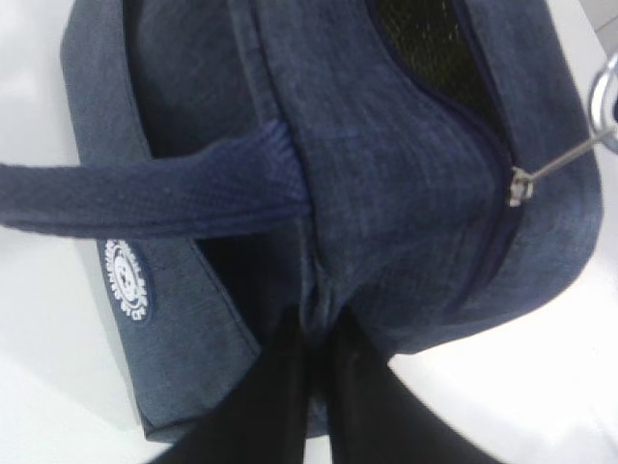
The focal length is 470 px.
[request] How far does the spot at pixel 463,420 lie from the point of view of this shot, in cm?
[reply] ~35.4 cm.
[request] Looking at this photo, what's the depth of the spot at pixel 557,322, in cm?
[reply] ~41.9 cm.
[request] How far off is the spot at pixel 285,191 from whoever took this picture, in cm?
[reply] ~8.9 cm.
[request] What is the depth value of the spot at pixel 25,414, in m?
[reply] ~0.248 m.
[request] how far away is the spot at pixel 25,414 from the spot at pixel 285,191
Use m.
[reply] ~0.238 m.
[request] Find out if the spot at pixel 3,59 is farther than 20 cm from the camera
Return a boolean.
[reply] True
